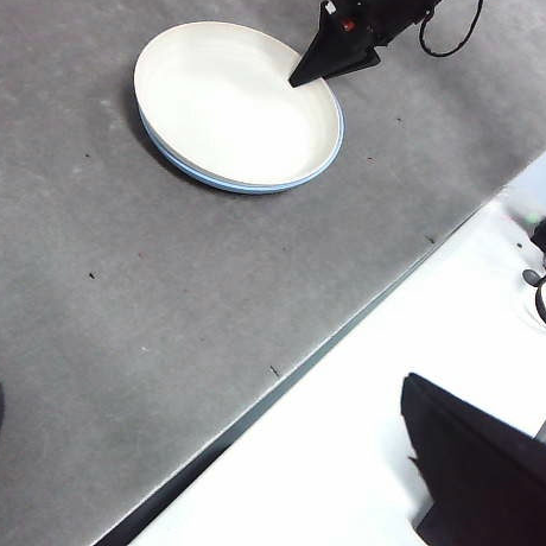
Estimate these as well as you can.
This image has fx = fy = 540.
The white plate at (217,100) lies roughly 17.6 in from the fingertips.
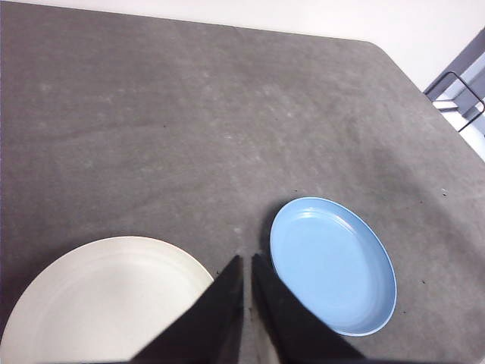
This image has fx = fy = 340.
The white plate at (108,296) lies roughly 11.3 in from the fingertips.
